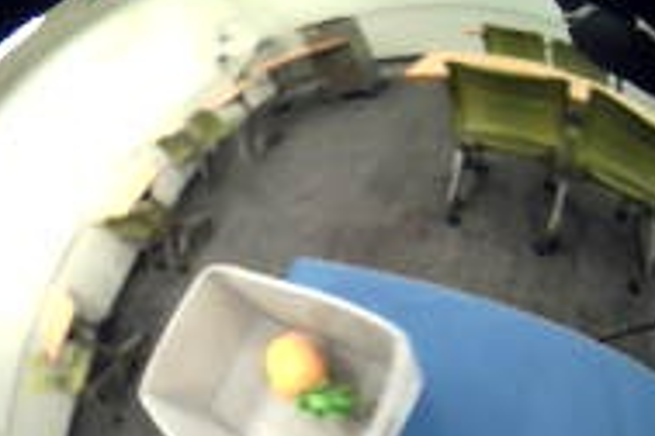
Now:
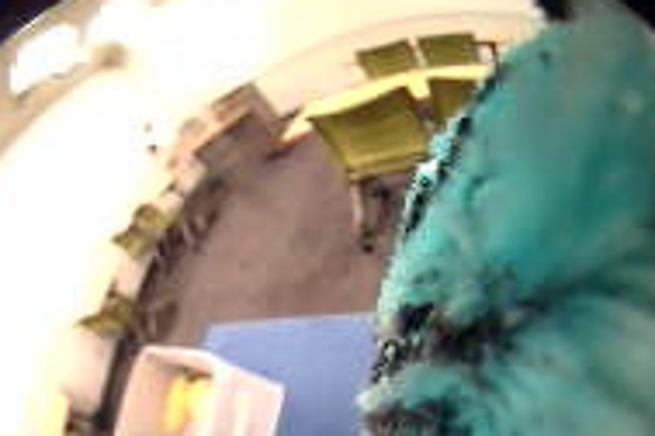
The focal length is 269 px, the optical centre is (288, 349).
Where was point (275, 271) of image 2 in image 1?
[340, 216]
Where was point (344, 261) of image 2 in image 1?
[423, 223]
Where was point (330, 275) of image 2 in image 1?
[405, 239]
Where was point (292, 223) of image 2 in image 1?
[370, 169]
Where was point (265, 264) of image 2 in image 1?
[329, 205]
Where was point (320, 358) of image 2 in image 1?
[475, 364]
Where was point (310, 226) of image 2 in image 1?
[390, 178]
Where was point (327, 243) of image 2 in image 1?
[407, 203]
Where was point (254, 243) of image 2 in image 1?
[320, 179]
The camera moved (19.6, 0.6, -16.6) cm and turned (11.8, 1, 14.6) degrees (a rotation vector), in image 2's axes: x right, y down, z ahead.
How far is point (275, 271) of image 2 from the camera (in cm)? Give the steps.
Match in image 1: (340, 216)
Lens distortion: too large to triangulate
Estimated depth ~ 176.3 cm
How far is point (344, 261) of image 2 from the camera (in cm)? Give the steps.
Match in image 1: (423, 223)
Lens distortion: too large to triangulate
Estimated depth ~ 148.6 cm
